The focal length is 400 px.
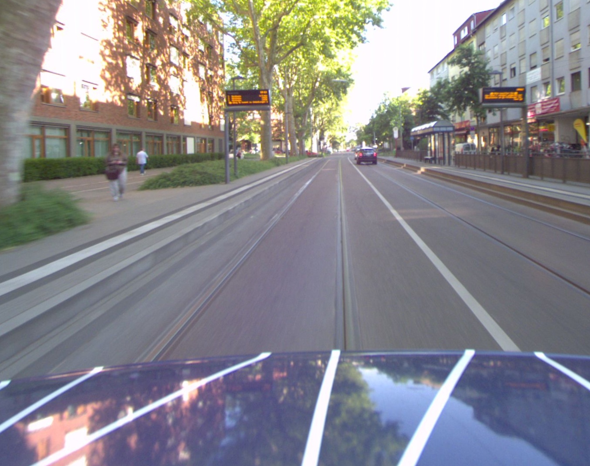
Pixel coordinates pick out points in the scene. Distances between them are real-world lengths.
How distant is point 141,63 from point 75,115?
976 cm

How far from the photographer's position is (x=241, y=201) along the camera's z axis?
1052 centimetres

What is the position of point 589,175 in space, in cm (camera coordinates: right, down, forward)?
(852, -159, 1054)

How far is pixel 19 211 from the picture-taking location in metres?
6.50

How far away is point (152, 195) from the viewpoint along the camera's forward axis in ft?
47.0

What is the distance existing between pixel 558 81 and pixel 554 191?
72.1 ft

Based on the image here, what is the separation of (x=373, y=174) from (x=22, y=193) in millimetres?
18861

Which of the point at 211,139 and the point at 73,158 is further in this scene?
the point at 211,139

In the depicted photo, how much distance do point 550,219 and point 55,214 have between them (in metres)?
9.34

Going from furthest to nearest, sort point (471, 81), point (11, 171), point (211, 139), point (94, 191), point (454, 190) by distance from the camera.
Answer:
point (211, 139) → point (471, 81) → point (94, 191) → point (454, 190) → point (11, 171)

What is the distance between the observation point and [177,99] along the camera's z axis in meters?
39.8

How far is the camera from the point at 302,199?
512 inches

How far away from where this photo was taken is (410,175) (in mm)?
21952

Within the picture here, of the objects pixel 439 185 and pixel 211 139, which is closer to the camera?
pixel 439 185

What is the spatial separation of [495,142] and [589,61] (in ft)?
56.8

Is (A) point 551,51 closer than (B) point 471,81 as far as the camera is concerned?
Yes

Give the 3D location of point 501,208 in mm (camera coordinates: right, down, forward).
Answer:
(5388, -615, 9920)

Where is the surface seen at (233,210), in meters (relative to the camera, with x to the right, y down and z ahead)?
(-1.35, -0.58, 9.24)

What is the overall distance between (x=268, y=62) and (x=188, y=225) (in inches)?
914

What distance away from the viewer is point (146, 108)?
3384 centimetres

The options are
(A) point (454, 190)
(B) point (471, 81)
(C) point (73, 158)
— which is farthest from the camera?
(B) point (471, 81)

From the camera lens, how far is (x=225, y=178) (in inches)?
590

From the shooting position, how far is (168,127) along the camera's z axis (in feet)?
125
